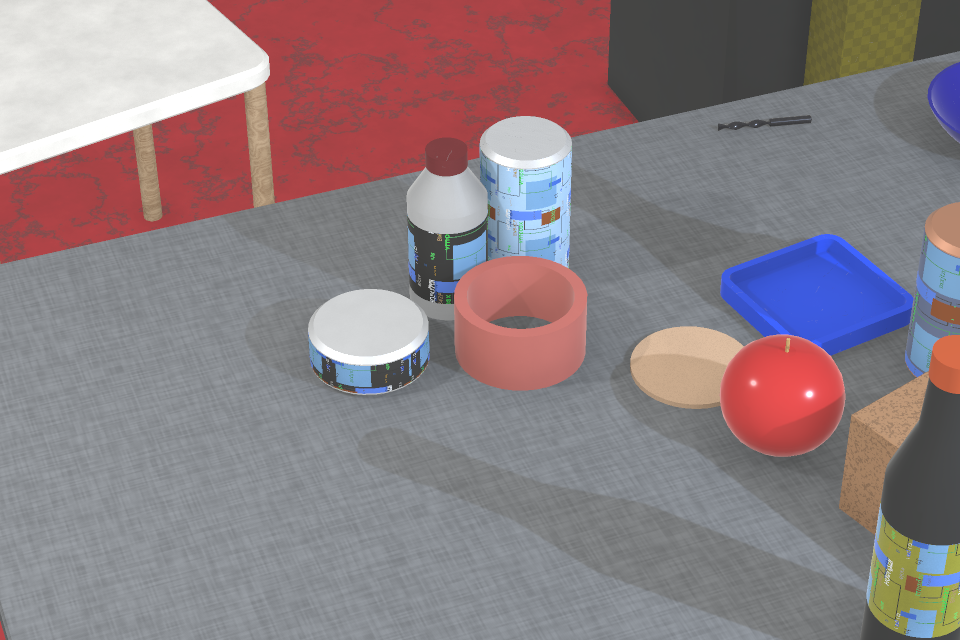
(1) Between the coaster located at <683, 365> and the can located at <369, 342>, how far is it, in meters? Just the number.
Solution: 0.22
(2) Between the bottle located at <444, 226> and pixel <743, 284>, how far is it, in meters? Just the number.
Solution: 0.24
(3) Between pixel <790, 429> and pixel <581, 108>, how far is it, in meters? Just the number.
Solution: 2.09
(4) Between pixel <705, 404> and pixel <418, 265>, how far is it, in meters? Just the number.
Solution: 0.23
(5) Between pixel <922, 568> and pixel <418, 246>, how far is it, in meters? Just the number.
Solution: 0.47
(6) please estimate depth for the bottle located at <444, 226>
I need it in meters. Just the number.
Solution: 1.49
(7) What's the depth to pixel <743, 284>, in meters? Just the number.
Solution: 1.57
